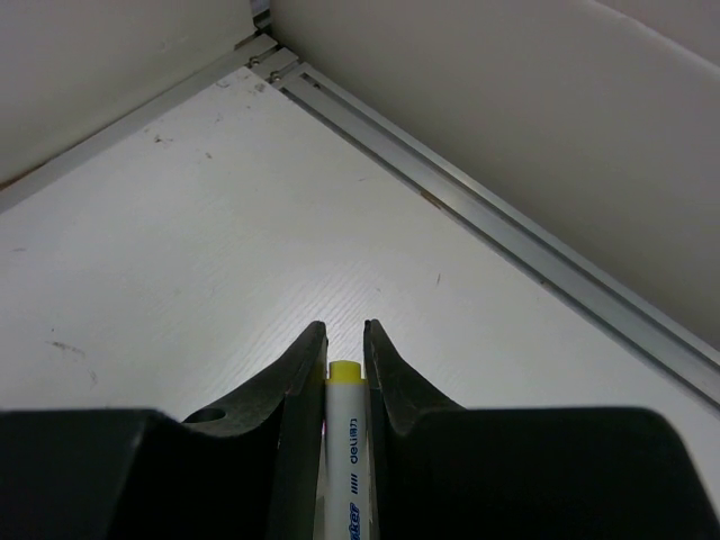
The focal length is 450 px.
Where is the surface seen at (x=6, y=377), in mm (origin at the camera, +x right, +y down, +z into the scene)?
(-219, 64, 270)

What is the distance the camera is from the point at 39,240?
0.314 m

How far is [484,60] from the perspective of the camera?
32.1cm

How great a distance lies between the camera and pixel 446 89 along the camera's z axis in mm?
360

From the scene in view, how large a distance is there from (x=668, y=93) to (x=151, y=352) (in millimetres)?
353

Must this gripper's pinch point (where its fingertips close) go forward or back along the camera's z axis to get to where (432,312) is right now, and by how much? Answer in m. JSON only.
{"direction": "forward", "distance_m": 0.170}

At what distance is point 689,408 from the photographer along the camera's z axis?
302mm

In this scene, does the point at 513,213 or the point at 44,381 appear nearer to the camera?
the point at 44,381

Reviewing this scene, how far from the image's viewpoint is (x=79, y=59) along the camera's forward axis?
0.332 m

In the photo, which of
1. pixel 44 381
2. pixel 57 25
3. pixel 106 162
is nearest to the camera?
pixel 44 381

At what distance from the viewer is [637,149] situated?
290 millimetres

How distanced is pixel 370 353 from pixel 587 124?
0.893ft

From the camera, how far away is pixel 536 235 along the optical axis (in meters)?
0.370

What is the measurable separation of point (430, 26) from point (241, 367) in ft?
0.923

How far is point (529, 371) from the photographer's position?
305 mm

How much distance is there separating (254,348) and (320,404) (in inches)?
7.59

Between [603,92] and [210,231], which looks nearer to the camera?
[603,92]

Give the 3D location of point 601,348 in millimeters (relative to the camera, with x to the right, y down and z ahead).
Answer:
(171, 54, 316)

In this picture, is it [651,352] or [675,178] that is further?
[651,352]

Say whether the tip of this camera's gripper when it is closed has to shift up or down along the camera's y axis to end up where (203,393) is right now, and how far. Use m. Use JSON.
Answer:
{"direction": "down", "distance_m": 0.056}

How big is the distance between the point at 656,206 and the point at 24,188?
46.5 cm

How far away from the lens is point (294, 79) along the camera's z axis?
426 millimetres

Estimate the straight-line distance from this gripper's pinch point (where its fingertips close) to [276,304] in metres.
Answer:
0.170

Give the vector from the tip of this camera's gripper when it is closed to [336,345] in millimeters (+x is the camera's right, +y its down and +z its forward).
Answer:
(-12, 30, 151)

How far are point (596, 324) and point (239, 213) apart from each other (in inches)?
11.32

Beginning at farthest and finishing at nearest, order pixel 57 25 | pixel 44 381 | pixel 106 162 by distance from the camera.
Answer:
pixel 106 162 → pixel 57 25 → pixel 44 381

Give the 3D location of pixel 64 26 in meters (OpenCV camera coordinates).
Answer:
(-0.211, -0.175, 0.312)
